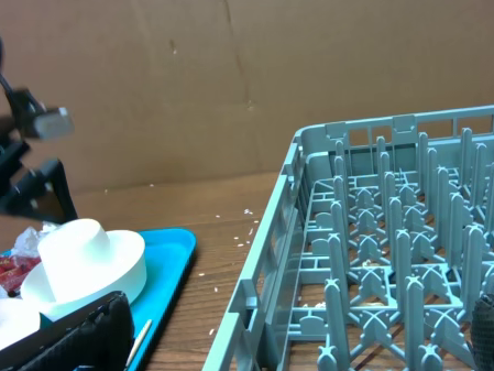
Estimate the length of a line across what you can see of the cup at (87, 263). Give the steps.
True size ≈ 11.5 cm
Edges: (29, 275), (144, 253)
Size in the image = √((144 − 29)² + (275 − 253)²) = 117 px
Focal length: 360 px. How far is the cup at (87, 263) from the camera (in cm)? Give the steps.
Depth = focal length × true size / size in the image = 360 × 11.5 / 117 = 35.4 cm
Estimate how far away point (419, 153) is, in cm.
47.6
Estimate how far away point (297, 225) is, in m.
0.401
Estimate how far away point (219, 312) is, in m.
0.353
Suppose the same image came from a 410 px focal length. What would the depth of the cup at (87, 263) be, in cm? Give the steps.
Depth = focal length × true size / size in the image = 410 × 11.5 / 117 = 40.3 cm
